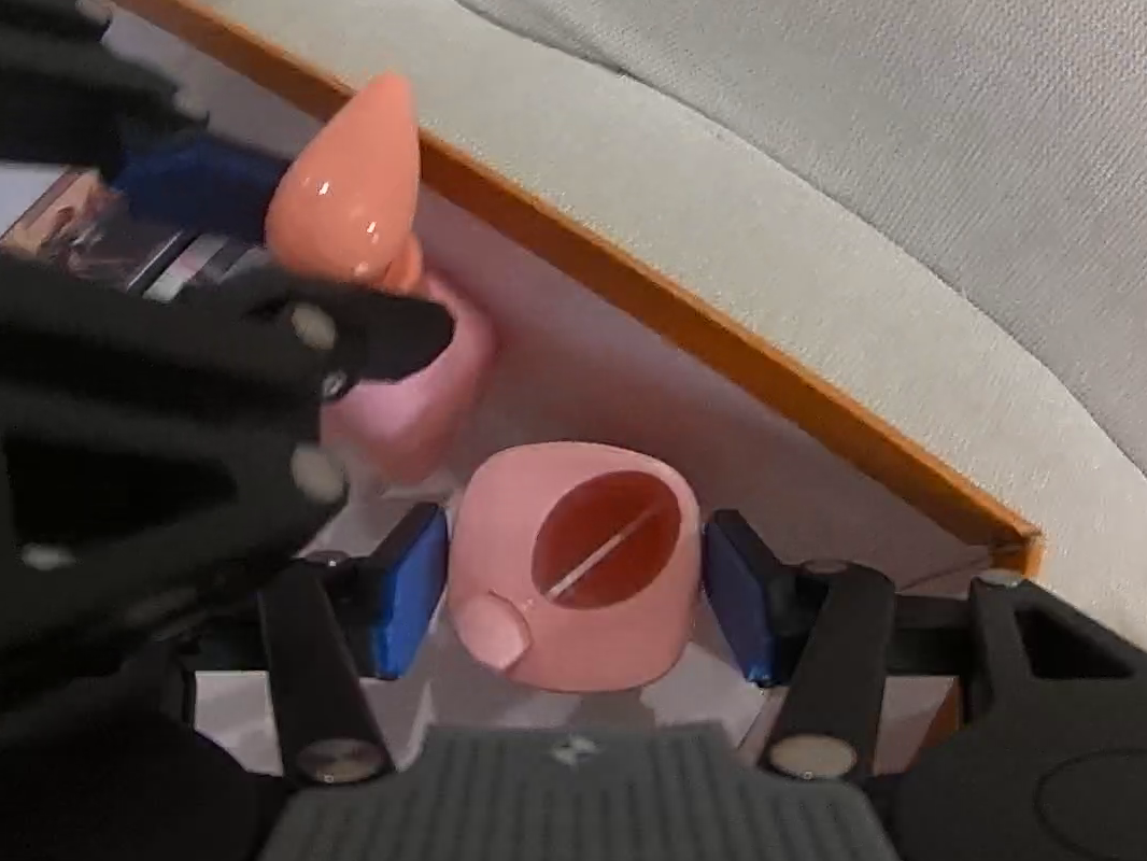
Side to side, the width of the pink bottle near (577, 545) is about 4.2 centimeters.
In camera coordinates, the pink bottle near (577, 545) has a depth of 13.0 centimeters.
